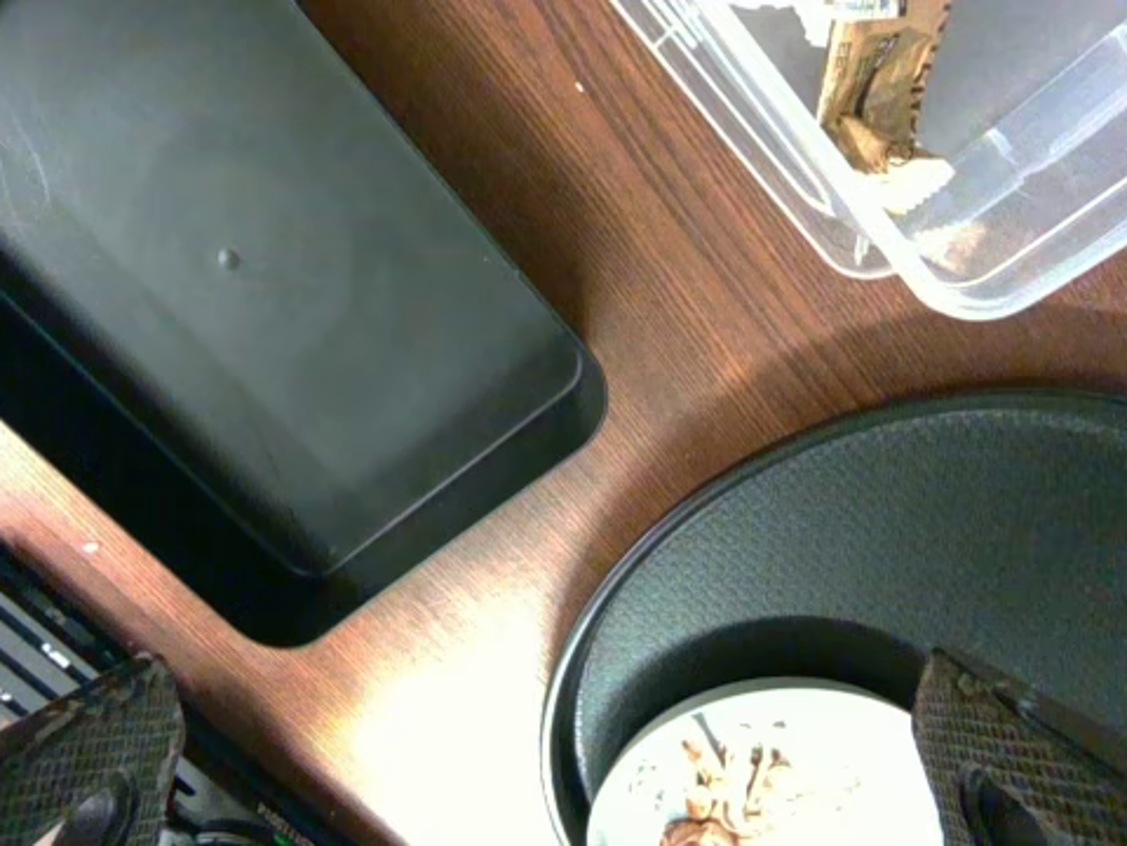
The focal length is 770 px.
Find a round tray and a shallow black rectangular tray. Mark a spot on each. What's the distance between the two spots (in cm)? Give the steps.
Round tray: pixel (1038, 529), depth ≈ 32.1 cm
Shallow black rectangular tray: pixel (125, 200), depth ≈ 29.1 cm
Difference across the image ≈ 39.3 cm
Depth difference = 32.1 - 29.1 = 3.0 cm
Total distance = √(difference across the image² + depth difference²) = √(39.3² + 3.0²) = 39.4 cm
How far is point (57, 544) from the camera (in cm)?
35.1
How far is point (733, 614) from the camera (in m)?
0.345
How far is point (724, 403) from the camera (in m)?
0.311
